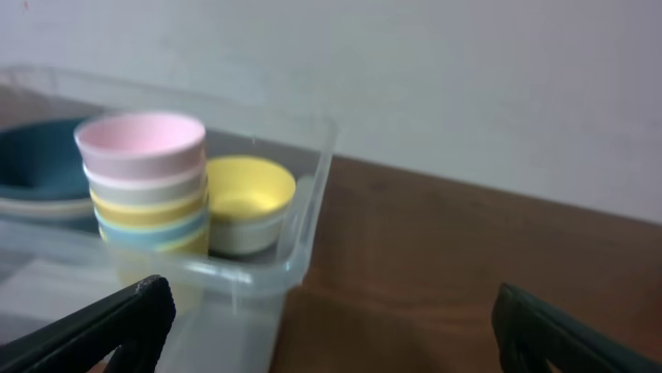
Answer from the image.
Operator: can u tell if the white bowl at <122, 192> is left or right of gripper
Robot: left
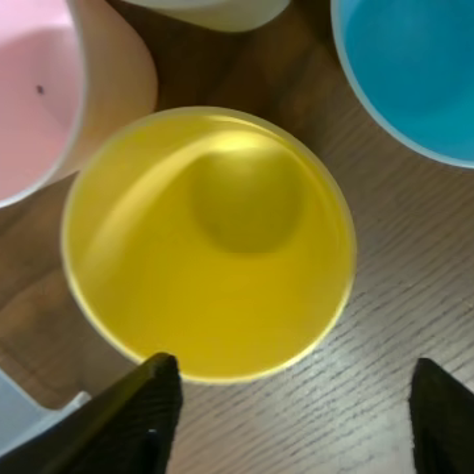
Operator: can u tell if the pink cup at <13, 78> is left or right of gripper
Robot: left
